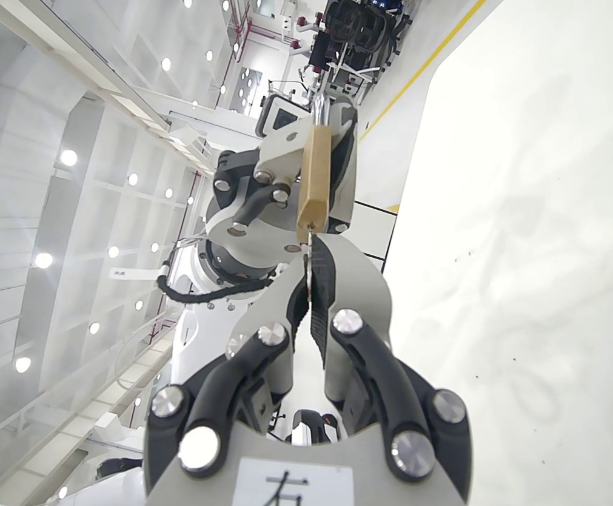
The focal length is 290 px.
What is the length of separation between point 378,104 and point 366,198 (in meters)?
1.544

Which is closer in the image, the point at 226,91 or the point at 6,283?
the point at 6,283

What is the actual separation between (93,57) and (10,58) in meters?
0.765

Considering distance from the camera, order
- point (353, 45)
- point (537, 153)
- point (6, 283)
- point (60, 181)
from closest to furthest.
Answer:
point (537, 153) < point (6, 283) < point (60, 181) < point (353, 45)

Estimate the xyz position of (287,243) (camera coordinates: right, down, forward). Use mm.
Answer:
(-10, -6, 187)

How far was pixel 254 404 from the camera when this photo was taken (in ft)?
0.254

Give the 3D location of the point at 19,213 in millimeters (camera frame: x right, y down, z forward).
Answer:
(-3196, -447, 2960)

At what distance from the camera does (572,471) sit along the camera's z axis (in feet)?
0.544

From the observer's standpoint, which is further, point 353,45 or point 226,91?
point 226,91

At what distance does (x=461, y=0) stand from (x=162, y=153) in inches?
198.93

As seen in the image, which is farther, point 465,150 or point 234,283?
point 465,150

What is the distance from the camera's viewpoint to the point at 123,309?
17.033 feet

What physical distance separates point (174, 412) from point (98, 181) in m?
5.016

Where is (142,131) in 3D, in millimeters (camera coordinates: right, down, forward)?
(-2700, -2035, 4645)

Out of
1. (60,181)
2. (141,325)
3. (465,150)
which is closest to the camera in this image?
(465,150)

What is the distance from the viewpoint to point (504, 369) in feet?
0.784

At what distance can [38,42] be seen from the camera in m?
2.512

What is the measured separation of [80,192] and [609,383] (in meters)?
4.884

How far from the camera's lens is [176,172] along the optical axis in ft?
19.446

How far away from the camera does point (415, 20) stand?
3.177m

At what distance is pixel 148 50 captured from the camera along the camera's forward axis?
398.2 cm

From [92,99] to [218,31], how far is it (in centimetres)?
307.8

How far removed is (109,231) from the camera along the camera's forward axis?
444.0cm
